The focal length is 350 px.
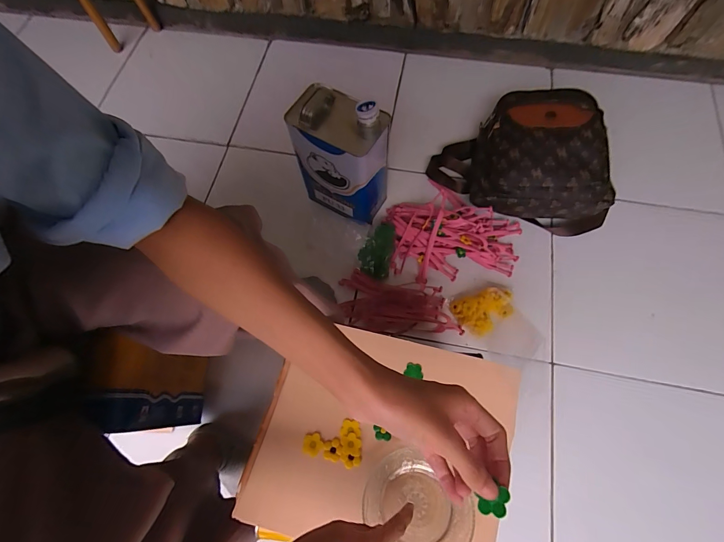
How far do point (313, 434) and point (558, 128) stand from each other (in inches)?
26.83

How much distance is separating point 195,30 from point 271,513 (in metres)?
1.176

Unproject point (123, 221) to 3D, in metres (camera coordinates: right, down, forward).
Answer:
(-0.159, -0.033, 0.230)

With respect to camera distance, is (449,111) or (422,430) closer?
(422,430)

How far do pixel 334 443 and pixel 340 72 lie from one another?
0.951m

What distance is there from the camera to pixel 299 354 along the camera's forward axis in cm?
26.0

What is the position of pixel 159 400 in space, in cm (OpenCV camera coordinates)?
(-29.0, 18.5, 49.4)

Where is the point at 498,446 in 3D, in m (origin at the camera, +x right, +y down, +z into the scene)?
(0.101, 0.130, 0.255)

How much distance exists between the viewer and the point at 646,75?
85.6 centimetres

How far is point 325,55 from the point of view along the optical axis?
94.5 centimetres

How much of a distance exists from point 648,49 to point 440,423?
1.068m

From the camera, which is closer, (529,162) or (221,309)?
(221,309)

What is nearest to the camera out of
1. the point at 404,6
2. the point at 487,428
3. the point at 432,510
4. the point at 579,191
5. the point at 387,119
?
the point at 487,428

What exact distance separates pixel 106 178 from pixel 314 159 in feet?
1.473

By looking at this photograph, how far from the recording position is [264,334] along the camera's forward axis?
0.270 m

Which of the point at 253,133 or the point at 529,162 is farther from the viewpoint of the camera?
the point at 253,133

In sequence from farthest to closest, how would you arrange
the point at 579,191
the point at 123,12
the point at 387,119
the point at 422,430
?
the point at 123,12, the point at 579,191, the point at 387,119, the point at 422,430

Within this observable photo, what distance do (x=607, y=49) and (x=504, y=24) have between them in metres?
0.264

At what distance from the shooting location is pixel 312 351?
254mm

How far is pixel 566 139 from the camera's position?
2.103 feet

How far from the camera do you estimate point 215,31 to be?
0.969 meters

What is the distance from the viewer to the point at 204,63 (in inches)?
41.32

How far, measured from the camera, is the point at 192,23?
0.958 metres
